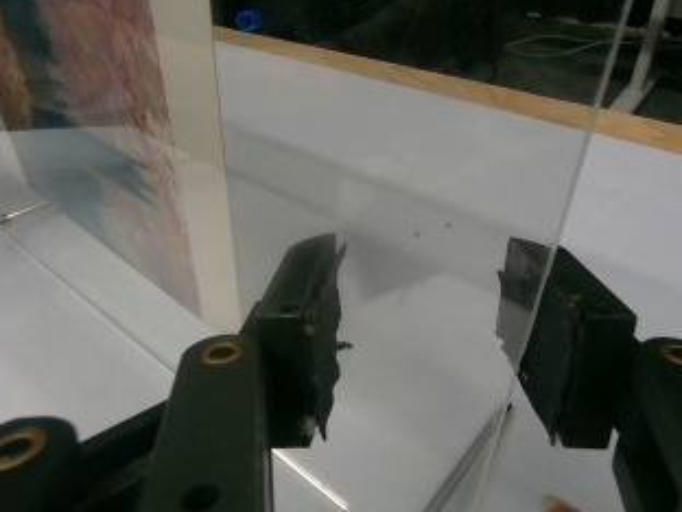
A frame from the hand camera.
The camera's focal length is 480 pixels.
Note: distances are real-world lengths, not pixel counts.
Measure the spot at pixel (584, 281) to the spot at pixel (663, 16), straight line.
Somewhere around 166.3 cm.
Which object, the spot at pixel (663, 16) or the spot at pixel (132, 429), has more distance to the camera?
The spot at pixel (663, 16), by depth.
How much farther away does the spot at pixel (591, 211) sit than the spot at pixel (138, 451)?
Something like 19.4 cm.
Could you tell me how far apart the spot at pixel (635, 305) and the spot at pixel (132, 429) really are?
~22.3 cm
Can you tell how far the spot at pixel (635, 305) is from the camera?
21.4 cm.
Kindly provide the distance between the spot at pixel (591, 211) and the spot at pixel (123, 491).
26.8 cm or so.
Need depth of the spot at pixel (584, 281) from the camera.
Estimated at 7.8 cm.
